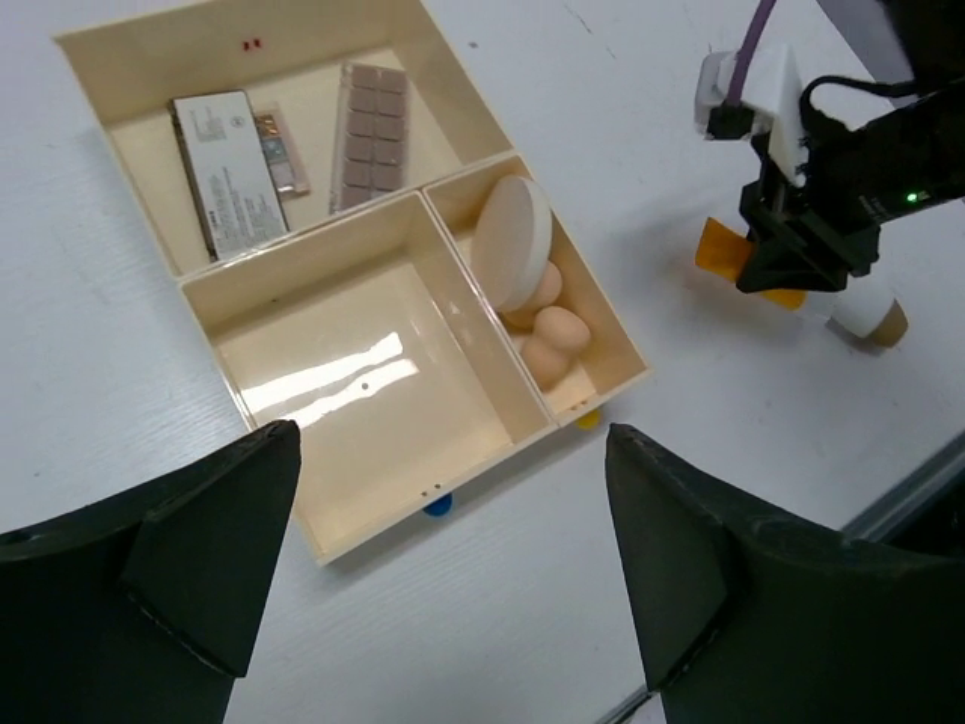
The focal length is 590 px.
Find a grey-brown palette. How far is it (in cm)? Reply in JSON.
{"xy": [370, 165], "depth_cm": 42.3}
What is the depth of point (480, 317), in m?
0.359
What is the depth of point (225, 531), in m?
0.106
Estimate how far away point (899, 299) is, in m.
0.521
